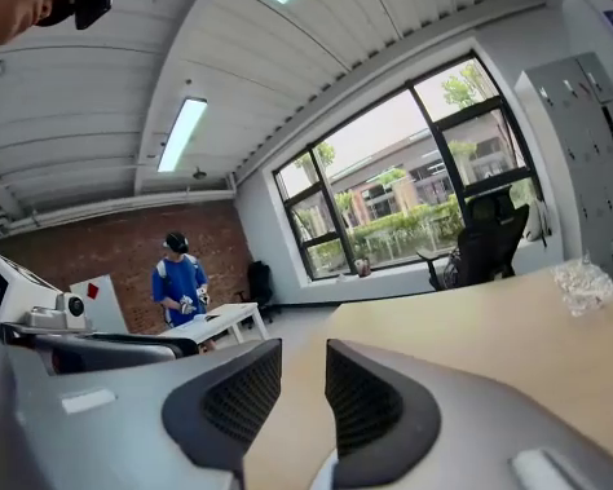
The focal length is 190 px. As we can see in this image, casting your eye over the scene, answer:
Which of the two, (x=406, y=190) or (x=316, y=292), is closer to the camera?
(x=406, y=190)

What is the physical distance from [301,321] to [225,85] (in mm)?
2895

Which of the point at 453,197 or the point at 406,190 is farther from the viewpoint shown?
the point at 406,190

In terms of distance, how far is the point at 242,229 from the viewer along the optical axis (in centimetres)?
362.8

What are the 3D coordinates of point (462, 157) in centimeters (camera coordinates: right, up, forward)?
(163.1, 92.1, 159.6)

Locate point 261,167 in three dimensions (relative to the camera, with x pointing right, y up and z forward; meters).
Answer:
(-0.734, 1.273, 3.018)

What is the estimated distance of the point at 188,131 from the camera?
4.751 feet

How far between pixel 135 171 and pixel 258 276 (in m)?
2.470

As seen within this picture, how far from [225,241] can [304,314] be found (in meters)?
1.890

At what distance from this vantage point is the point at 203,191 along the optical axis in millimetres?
2888

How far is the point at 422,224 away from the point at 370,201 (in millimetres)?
704

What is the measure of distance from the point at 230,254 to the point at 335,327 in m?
3.073

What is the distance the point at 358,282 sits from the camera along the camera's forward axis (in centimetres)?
239.6

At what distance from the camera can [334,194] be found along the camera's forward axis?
2.671m

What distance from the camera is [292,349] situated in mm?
1933

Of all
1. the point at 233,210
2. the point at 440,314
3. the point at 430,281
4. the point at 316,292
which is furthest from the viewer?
the point at 233,210

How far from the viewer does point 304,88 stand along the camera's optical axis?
183.0cm

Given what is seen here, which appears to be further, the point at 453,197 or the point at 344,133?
the point at 344,133

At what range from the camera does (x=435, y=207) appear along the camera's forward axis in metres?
1.925

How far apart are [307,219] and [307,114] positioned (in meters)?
1.519

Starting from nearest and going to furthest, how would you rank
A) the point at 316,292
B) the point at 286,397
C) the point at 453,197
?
the point at 286,397 → the point at 453,197 → the point at 316,292

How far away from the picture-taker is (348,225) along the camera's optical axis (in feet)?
8.714

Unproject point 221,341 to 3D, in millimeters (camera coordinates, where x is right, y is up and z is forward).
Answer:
(-1320, -1511, 2710)
